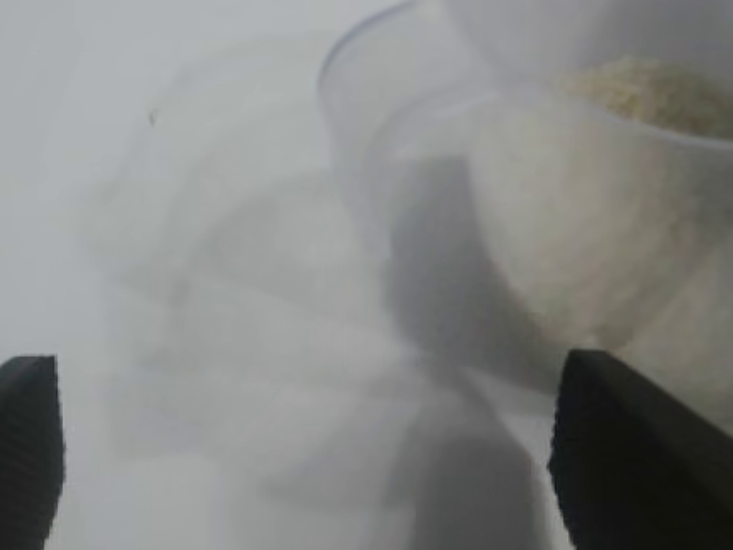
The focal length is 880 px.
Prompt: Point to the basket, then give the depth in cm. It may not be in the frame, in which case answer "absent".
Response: absent

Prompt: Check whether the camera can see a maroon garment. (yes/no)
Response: No

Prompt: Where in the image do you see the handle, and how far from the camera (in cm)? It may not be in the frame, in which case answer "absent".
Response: [384, 155], 19.6 centimeters

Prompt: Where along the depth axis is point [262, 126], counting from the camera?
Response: Roughly 20.6 centimeters.

